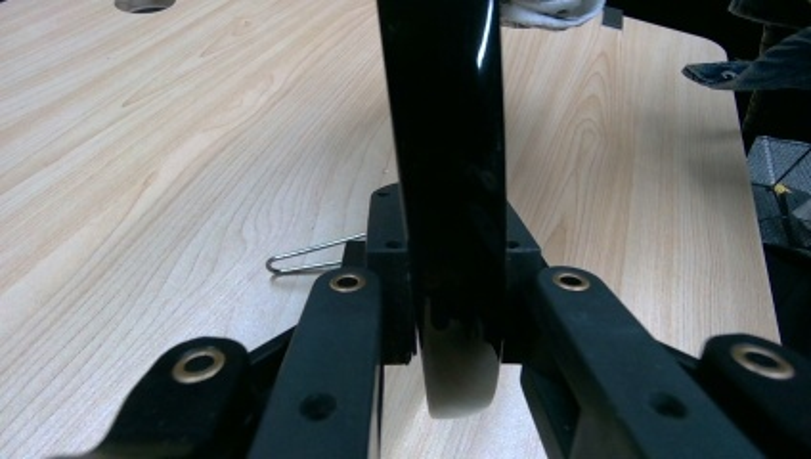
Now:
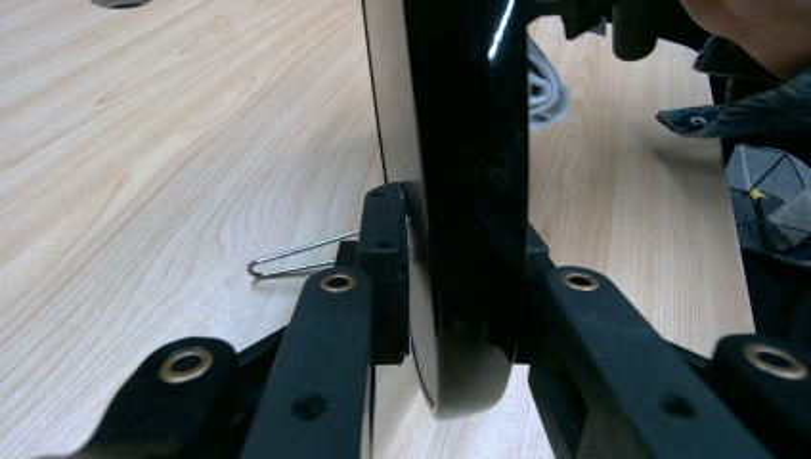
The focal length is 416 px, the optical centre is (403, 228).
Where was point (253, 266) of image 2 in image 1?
[272, 263]
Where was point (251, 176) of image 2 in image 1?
[272, 174]
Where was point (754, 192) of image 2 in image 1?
[778, 186]
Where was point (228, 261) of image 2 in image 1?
[251, 255]
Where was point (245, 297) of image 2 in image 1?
[268, 291]
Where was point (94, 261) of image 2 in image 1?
[124, 256]
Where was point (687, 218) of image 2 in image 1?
[707, 213]
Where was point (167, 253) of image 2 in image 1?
[192, 248]
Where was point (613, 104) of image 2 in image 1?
[630, 98]
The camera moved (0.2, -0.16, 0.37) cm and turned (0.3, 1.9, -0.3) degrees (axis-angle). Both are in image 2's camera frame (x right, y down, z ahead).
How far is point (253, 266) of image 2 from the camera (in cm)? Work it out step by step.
In image 1: (272, 263)
Lens distortion: small
Without the rotation = (272, 263) rotated by (-0.3, -1.9, 0.3) degrees = (256, 265)
Shift in x = 256 - 253 = 3 px, too small to triangulate
Depth by eye ≈ 20.7 cm
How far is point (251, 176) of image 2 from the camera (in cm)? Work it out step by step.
In image 1: (272, 174)
Lens distortion: small
Without the rotation = (272, 174) rotated by (-0.3, -1.9, 0.3) degrees = (257, 175)
Shift in x = 257 - 251 = 6 px, too small to triangulate
Depth by eye ≈ 24.4 cm
